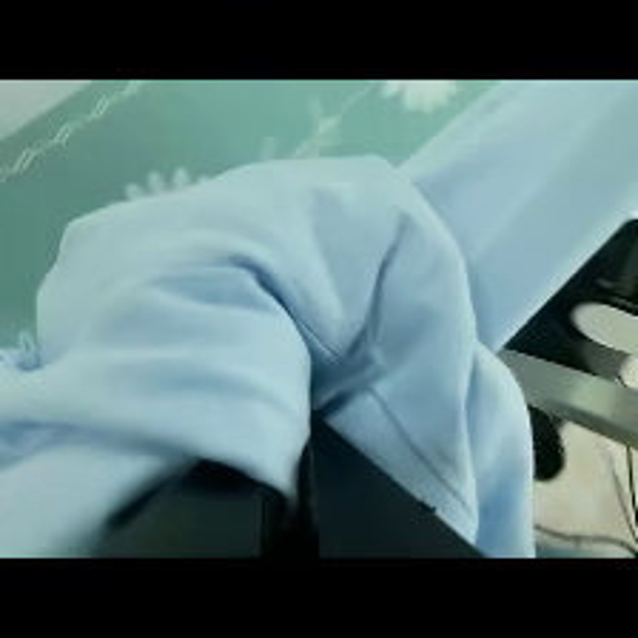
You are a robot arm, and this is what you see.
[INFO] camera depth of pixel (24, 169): 18.1 inches
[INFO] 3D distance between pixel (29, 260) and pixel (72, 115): 4.5 inches
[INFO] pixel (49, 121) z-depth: 18.8 inches
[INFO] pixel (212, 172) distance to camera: 20.7 inches
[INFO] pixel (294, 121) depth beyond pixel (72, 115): 3.3 inches
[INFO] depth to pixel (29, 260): 17.7 inches
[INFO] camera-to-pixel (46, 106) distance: 18.8 inches
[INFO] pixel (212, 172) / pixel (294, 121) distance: 3.7 inches
